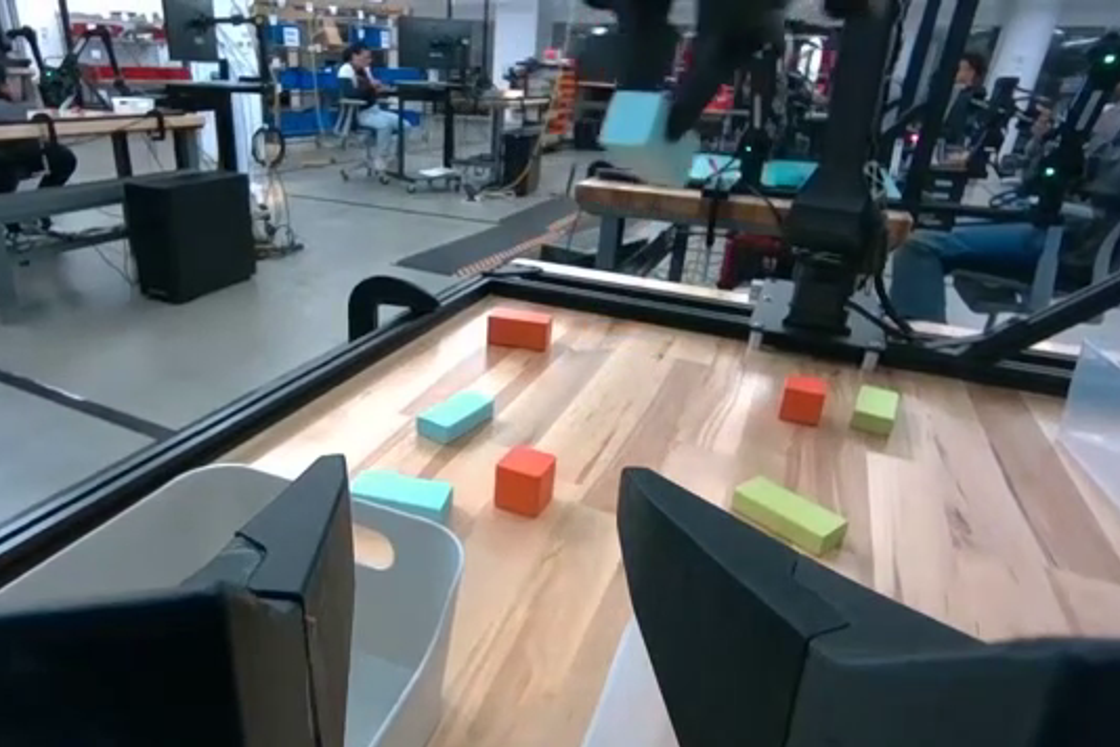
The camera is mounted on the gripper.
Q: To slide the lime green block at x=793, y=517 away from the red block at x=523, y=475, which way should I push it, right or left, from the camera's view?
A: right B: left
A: A
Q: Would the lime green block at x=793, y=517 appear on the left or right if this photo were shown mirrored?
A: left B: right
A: A
